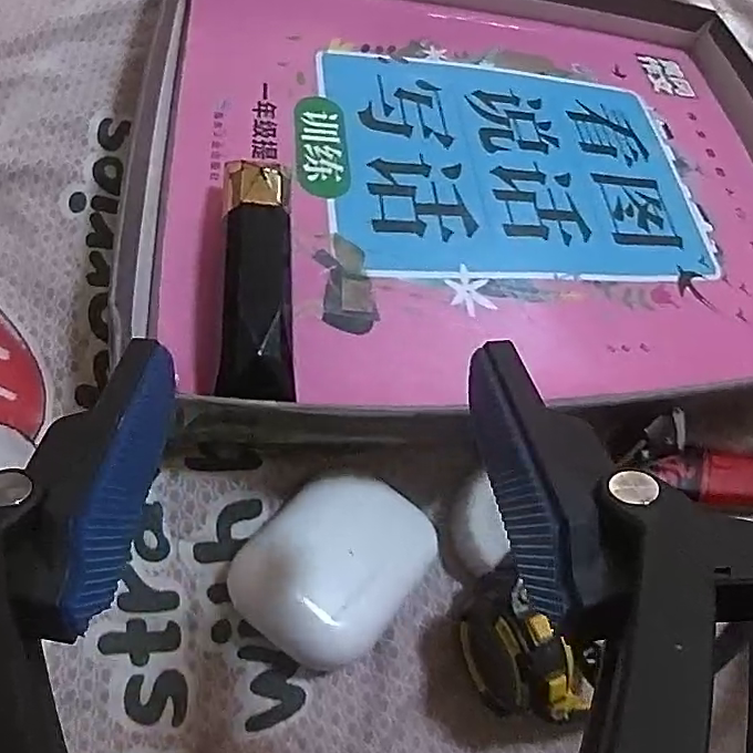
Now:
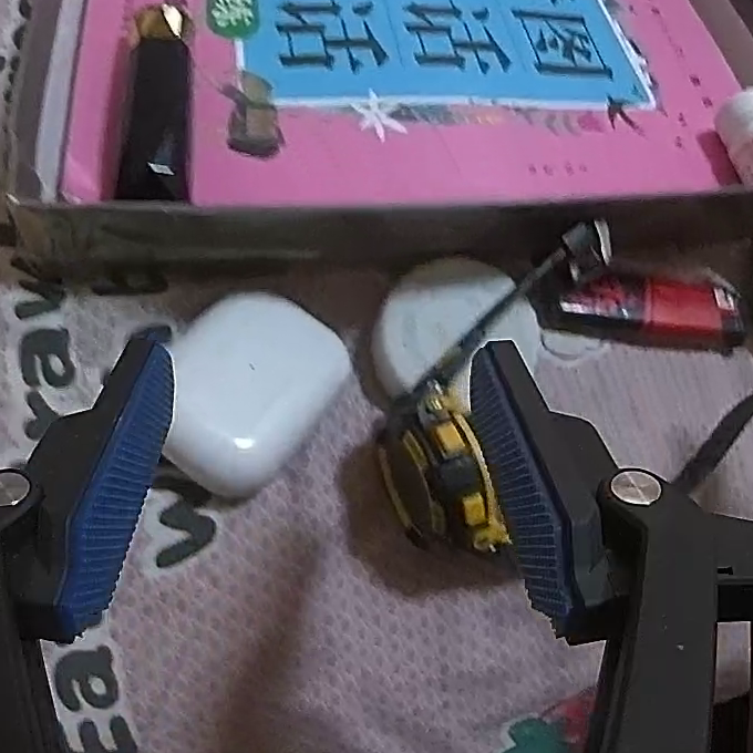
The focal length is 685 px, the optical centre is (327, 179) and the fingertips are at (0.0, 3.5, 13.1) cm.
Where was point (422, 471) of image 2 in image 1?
[513, 656]
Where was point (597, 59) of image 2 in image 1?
[669, 227]
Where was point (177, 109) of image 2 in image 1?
[279, 284]
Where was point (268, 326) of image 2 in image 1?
[359, 507]
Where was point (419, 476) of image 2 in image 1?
[509, 660]
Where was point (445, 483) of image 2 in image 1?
[535, 667]
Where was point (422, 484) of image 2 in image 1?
[512, 667]
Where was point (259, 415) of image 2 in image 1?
[351, 595]
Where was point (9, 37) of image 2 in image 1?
[89, 170]
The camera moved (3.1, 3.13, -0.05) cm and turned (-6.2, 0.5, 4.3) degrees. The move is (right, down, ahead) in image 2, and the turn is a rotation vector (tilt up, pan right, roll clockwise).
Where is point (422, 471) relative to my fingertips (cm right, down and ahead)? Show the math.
Match in image 1: (513, 656)
Lens distortion: too large to triangulate
Depth ~ 14.9 cm
Right of the camera ~ 2.2 cm
Down from the camera ~ 6.9 cm
Offset = (right, down, depth) - fingertips = (2.2, 6.9, 14.9) - (0.0, 3.5, 13.1) = (2.2, 3.4, 1.8) cm
Is that point where the fingertips would close? no
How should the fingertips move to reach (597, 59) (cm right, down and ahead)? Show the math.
Match in image 1: (669, 227)
Lens distortion: too large to triangulate
Depth ~ 27.2 cm
Right of the camera ~ 11.5 cm
Down from the camera ~ -5.1 cm
Offset = (right, down, depth) - fingertips = (11.5, -5.1, 27.2) - (0.0, 3.5, 13.1) = (11.5, -8.6, 14.1) cm
Is that point where the fingertips would close? no
